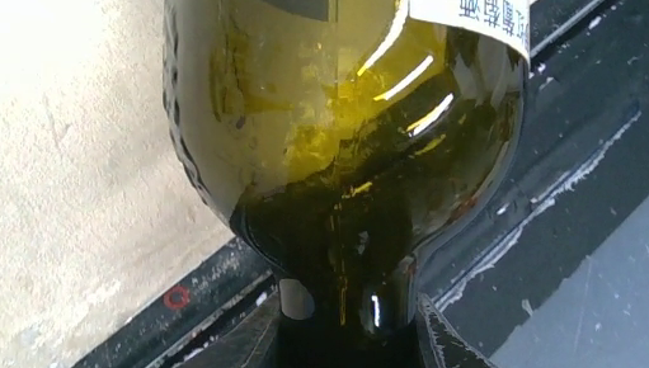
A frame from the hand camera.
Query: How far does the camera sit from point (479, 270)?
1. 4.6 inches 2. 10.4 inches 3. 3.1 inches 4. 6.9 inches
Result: 2
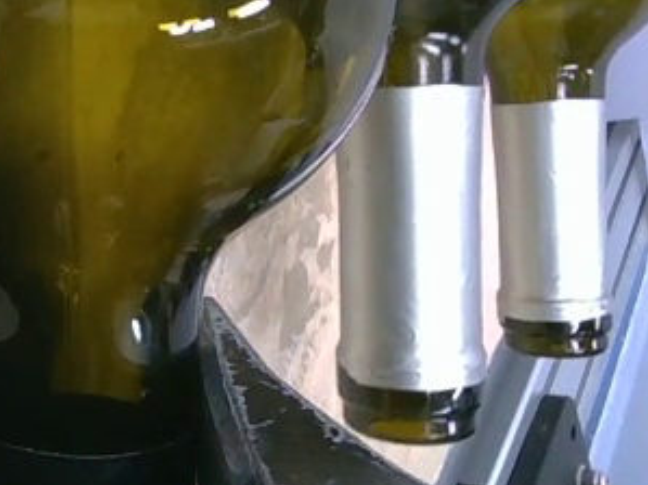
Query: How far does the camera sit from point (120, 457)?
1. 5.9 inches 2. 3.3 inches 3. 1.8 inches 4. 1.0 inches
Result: 2
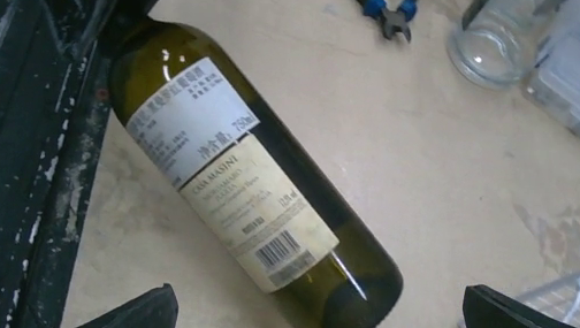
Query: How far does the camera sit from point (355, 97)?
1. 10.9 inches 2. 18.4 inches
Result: 2
